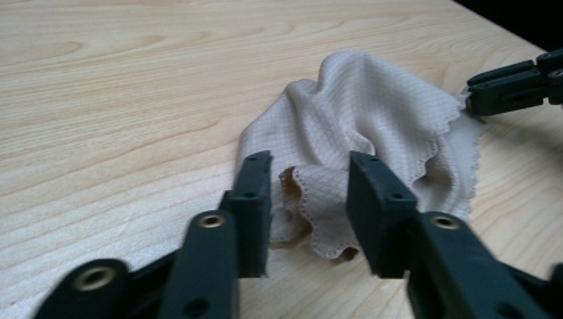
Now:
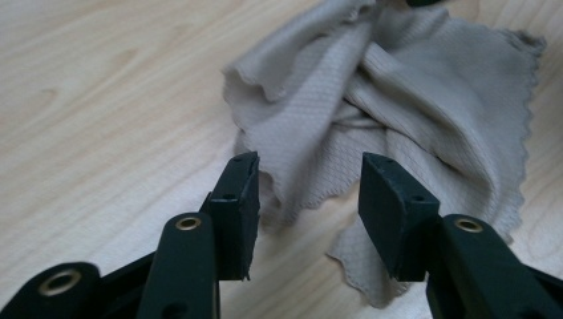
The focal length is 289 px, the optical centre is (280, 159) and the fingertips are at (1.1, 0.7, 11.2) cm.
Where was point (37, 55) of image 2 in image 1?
[75, 18]
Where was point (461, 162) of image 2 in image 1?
[426, 165]
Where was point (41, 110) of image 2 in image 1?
[64, 54]
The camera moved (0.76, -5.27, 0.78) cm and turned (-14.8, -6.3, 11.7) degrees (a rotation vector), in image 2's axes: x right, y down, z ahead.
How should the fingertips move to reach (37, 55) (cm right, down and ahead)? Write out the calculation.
In image 1: (75, 18)
Lens distortion: small
Corrected for the turn = (75, 18) rotated by (14.8, 6.3, -11.7) degrees = (60, -24)
Parallax in y = -24 - 55 = -79 px
Pixels from centre = -24 - 159 = -183 px
Depth = (focal length * move down - pixels from centre * move ahead) / parallax = (289 * (-5.27) - (-183) * 0.78) / (-79) = (-1523.03 - (-142.74)) / (-79) = -1380.29 / (-79) = 17.5 cm
Right of the camera ~ -14.9 cm
Down from the camera ~ -6.4 cm
Offset = (right, down, depth) - fingertips = (-14.9, -6.4, 17.5) - (1.1, 0.7, 11.2) = (-16.0, -7.1, 6.3) cm
If I closed now, would that point be between the fingertips? no
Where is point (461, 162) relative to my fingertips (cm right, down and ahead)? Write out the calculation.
In image 1: (426, 165)
Lens distortion: small
Corrected for the turn = (426, 165) rotated by (14.8, 6.3, -11.7) degrees = (466, 50)
Parallax in y = 50 - 162 = -112 px
Pixels from centre = 50 - 159 = -109 px
Depth = (focal length * move down - pixels from centre * move ahead) / parallax = (289 * (-5.27) - (-109) * 0.78) / (-112) = (-1523.03 - (-85.02)) / (-112) = -1438.01 / (-112) = 12.8 cm
Right of the camera = (x - centre x) * depth / focal length = (461 - 280) * 12.8 / 289 = 8.0 cm
Down from the camera = (y - centre y) * depth / focal length = (162 - 159) * 12.8 / 289 = 0.1 cm
Offset = (right, down, depth) - fingertips = (8.0, 0.1, 12.8) - (1.1, 0.7, 11.2) = (6.9, -0.6, 1.6) cm
If I closed now, would that point be between the fingertips? no
